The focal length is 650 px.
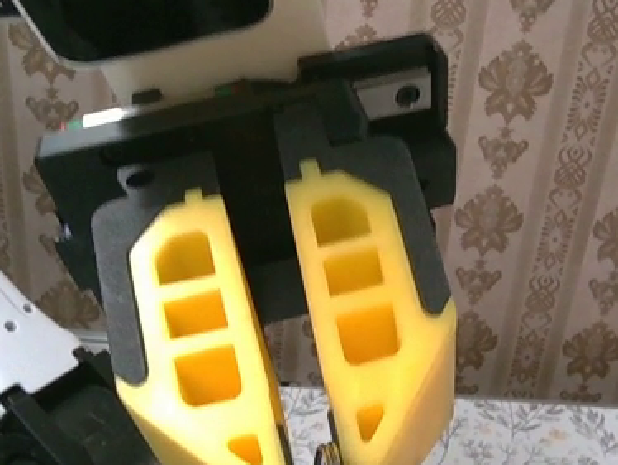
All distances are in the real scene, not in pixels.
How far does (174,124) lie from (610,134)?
1.866 feet

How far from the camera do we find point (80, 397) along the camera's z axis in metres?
0.34

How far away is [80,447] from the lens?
0.32 metres

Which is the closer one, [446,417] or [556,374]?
[446,417]

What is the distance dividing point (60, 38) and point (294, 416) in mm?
494

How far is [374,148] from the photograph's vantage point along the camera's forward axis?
135 millimetres

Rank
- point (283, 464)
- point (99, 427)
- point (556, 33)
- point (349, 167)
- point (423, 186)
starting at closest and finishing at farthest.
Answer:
point (283, 464) → point (349, 167) → point (423, 186) → point (99, 427) → point (556, 33)

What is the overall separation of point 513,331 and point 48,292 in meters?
0.49

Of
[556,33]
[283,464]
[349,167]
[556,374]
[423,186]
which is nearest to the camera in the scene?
[283,464]

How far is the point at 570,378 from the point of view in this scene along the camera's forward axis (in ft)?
2.29

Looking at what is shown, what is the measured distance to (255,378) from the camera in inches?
4.37

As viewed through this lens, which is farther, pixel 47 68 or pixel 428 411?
pixel 47 68

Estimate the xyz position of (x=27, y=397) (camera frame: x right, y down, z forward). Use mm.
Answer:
(-138, 81, 315)

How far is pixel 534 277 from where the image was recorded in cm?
66.0

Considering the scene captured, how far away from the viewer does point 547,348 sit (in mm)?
688

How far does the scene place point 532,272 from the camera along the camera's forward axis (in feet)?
2.16

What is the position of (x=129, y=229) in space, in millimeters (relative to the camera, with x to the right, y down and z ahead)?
(-36, -1, 131)

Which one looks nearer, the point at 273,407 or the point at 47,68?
the point at 273,407

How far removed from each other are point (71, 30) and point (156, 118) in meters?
0.03

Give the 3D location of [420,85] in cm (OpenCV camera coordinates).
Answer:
(2.7, -3.5, 15.6)

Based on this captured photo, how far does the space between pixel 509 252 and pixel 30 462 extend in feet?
1.61

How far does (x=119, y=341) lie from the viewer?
0.383ft

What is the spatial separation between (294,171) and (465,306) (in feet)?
1.88
